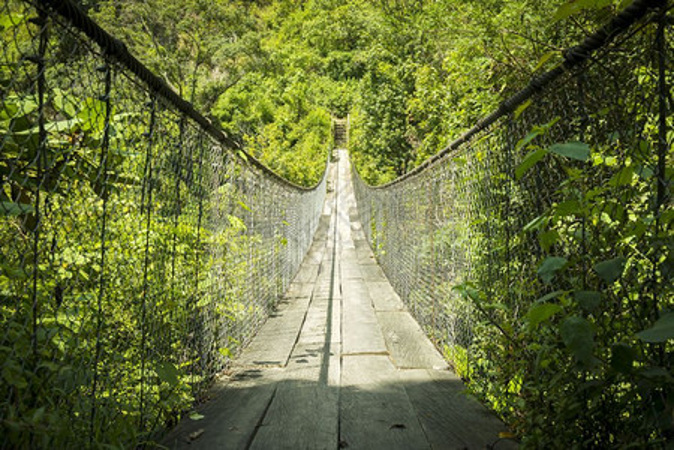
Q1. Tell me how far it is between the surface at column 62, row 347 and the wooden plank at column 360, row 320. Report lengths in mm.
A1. 2212

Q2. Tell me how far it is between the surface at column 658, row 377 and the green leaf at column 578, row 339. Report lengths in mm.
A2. 160

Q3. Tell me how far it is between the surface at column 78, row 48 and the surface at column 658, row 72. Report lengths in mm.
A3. 1273

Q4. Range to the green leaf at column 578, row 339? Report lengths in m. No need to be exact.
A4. 1.31

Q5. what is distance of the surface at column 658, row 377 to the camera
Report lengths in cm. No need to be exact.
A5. 125

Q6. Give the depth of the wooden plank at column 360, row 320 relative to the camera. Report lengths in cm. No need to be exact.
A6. 352

